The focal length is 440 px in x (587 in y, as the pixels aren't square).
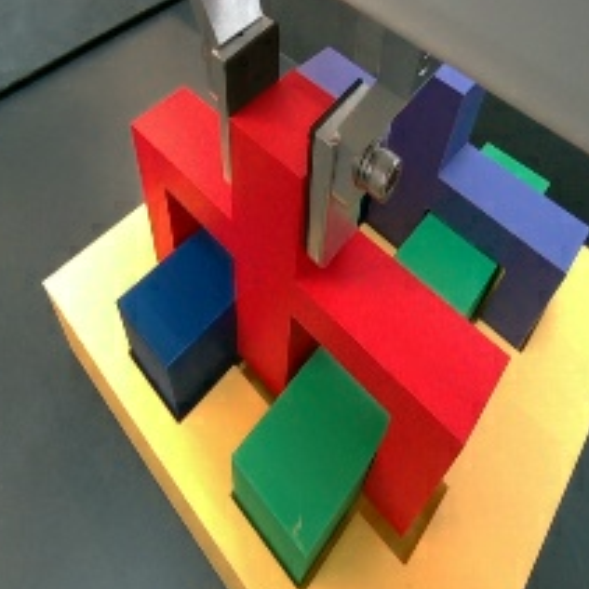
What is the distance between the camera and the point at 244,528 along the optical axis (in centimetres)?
17.1

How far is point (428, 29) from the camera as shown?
0.233 feet

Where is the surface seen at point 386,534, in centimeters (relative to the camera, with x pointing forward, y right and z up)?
(18.5, 3.8, -7.5)

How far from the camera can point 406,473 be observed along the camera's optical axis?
154mm

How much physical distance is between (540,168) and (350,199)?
27.3cm

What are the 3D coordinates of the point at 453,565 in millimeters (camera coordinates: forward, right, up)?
(171, 61, -78)

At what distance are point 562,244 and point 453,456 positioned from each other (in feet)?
0.363

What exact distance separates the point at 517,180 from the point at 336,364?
116 millimetres

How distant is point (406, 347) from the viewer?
0.450ft

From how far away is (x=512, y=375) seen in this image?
0.214 meters

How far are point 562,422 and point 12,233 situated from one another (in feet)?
1.145

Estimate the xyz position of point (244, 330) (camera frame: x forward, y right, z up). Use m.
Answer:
(0.193, -0.023, -0.012)

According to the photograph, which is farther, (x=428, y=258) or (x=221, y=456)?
(x=428, y=258)

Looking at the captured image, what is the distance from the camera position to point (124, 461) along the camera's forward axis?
0.763 feet

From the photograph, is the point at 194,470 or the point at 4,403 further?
the point at 4,403

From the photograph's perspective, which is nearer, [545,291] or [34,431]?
[545,291]

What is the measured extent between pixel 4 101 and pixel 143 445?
0.315 m

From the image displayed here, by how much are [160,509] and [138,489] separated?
1.5cm

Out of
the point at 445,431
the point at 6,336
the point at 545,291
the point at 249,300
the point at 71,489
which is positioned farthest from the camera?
the point at 6,336

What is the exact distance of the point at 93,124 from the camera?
0.365m

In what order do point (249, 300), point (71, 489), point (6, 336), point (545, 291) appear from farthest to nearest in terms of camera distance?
point (6, 336) → point (71, 489) → point (545, 291) → point (249, 300)

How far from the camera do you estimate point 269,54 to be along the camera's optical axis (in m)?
0.133

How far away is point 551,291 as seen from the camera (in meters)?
0.197
